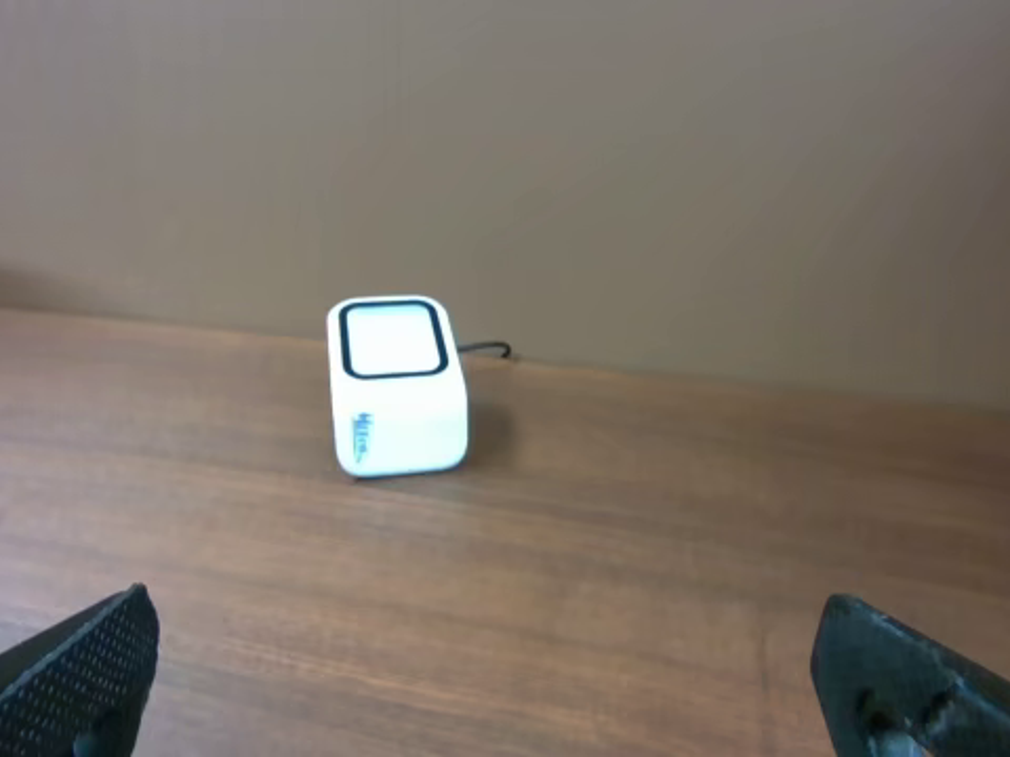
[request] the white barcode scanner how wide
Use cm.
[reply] 8.9
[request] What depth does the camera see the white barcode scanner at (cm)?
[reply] 46.6
